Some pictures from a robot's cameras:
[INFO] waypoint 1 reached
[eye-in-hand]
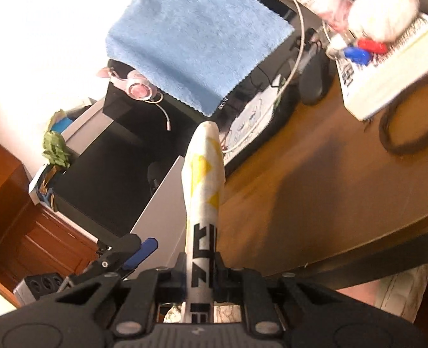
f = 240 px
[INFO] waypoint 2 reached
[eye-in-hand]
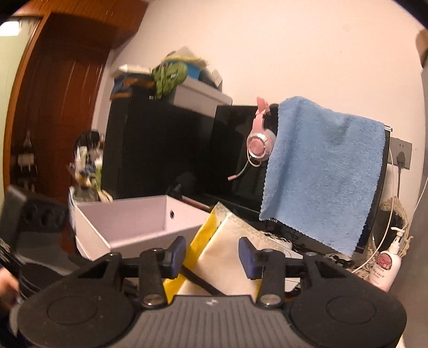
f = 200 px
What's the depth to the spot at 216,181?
714 millimetres
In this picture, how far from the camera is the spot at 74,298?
48 millimetres
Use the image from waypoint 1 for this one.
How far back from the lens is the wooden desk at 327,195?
172 millimetres
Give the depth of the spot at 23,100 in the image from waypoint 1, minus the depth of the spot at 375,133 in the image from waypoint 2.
686 millimetres
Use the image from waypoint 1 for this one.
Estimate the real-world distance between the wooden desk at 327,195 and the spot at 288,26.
411 millimetres
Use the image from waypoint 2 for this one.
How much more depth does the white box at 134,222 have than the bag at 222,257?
348 millimetres
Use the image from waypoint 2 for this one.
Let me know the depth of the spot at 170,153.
652 millimetres
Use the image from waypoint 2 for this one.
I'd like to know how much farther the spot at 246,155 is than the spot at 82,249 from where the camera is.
279 millimetres
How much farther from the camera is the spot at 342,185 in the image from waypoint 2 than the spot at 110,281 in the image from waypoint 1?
378 millimetres
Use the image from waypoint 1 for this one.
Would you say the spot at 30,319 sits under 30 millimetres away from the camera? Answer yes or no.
No
